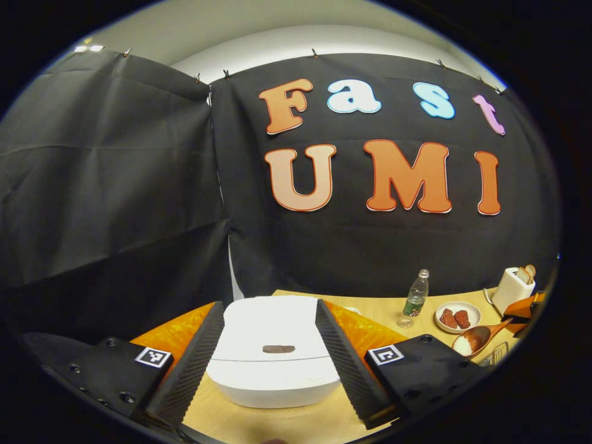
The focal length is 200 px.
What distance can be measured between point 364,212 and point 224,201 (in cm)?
71.5

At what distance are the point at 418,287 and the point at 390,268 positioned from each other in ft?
0.946

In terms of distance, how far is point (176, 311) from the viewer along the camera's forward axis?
0.659 meters

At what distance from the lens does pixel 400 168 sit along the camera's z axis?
26.01 inches

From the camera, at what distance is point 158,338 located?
7.0cm

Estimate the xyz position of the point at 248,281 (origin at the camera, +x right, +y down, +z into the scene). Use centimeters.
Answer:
(-27.9, 40.7, 110.7)

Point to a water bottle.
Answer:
[415,299]

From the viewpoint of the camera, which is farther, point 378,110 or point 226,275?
point 226,275

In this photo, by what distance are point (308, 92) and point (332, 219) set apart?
67.9 centimetres

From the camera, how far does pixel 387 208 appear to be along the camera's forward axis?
0.710 metres

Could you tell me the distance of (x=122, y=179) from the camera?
43.5 centimetres

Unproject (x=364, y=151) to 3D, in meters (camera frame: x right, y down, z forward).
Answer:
(0.280, -0.313, 0.704)

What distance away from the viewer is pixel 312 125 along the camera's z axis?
76.6cm

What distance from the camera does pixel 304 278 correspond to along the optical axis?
0.922m

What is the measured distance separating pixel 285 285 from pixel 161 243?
656mm

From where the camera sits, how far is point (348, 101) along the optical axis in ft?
2.225

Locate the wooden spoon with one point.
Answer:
(471, 340)

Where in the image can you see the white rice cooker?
(274, 370)

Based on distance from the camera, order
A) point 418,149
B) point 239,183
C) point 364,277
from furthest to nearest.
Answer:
1. point 239,183
2. point 364,277
3. point 418,149

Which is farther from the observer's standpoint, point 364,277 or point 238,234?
point 238,234
